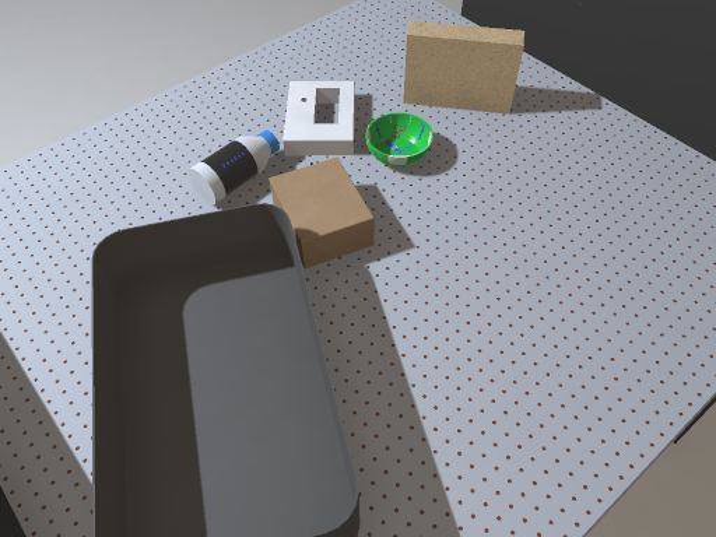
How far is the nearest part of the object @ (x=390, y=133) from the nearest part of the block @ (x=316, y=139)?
about 1.6 cm

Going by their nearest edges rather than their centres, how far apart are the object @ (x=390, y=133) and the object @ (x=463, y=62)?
about 6.0 cm

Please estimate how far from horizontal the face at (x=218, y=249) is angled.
about 90°

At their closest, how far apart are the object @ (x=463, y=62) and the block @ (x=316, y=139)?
about 6.7 cm

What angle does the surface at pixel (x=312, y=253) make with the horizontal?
about 90°

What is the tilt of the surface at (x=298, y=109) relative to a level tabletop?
about 1°

